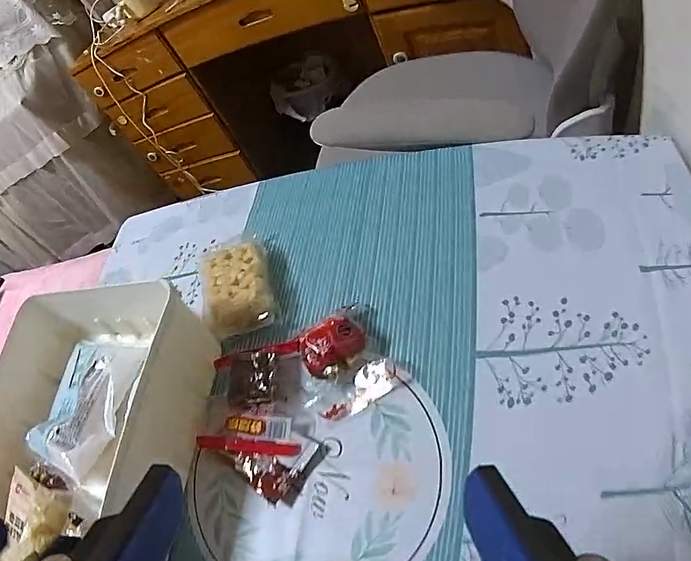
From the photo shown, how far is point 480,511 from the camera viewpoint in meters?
0.103

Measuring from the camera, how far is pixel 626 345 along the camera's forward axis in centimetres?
28.4

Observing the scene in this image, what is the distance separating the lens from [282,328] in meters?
0.389

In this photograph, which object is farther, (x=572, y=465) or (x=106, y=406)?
(x=106, y=406)

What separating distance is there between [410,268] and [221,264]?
170 mm

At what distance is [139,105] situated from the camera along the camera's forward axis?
1.202 metres

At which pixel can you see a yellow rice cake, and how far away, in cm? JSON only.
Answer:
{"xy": [237, 280], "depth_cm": 40.1}

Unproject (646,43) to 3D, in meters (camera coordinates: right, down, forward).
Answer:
(0.278, -0.233, 0.330)

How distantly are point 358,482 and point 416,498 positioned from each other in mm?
42

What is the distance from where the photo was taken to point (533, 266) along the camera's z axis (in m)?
0.342

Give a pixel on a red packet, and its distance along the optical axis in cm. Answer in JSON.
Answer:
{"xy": [334, 339], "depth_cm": 32.8}

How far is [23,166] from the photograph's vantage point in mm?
1280

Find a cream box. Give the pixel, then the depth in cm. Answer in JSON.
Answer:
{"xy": [175, 310], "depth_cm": 33.3}

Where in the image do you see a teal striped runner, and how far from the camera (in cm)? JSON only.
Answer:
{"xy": [381, 219], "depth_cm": 42.0}

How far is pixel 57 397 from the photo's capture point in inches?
16.43

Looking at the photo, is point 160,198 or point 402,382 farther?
point 160,198

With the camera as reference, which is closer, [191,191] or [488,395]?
[488,395]

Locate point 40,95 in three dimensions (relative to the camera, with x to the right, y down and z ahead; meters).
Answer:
(-0.902, -0.601, 1.123)

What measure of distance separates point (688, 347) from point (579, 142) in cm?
22.0

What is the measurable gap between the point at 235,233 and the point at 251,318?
13.3 centimetres

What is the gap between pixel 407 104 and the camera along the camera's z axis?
47.1 centimetres

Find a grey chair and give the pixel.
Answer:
[436, 95]
